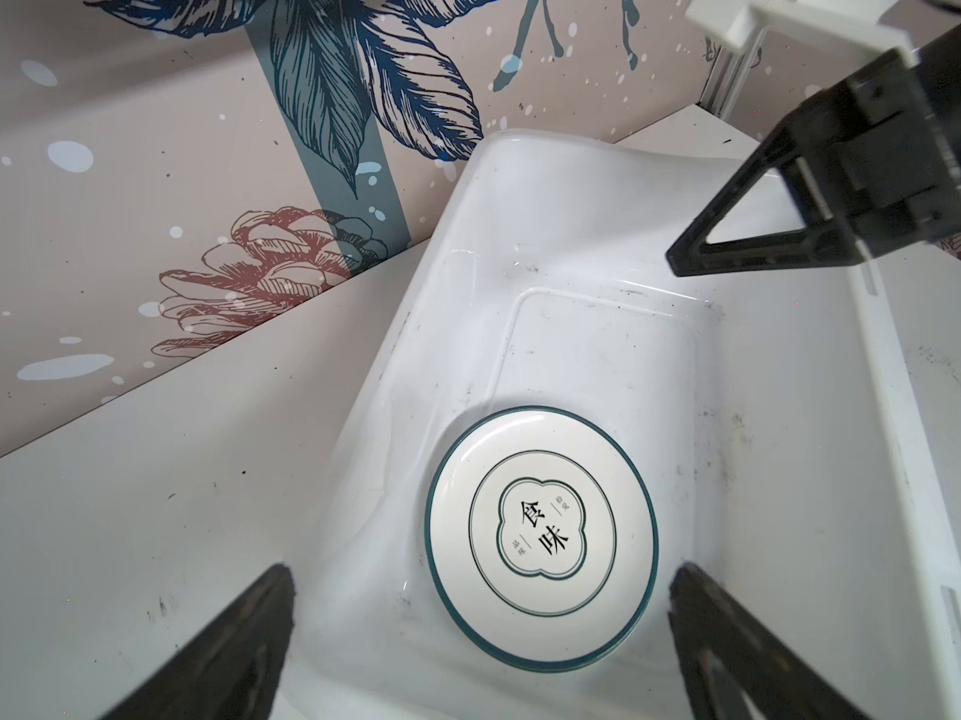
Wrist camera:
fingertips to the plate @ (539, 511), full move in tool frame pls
Right: 5.3 centimetres, then down: 17.6 centimetres, then forward: 18.4 centimetres
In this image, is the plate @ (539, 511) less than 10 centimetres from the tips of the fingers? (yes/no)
No
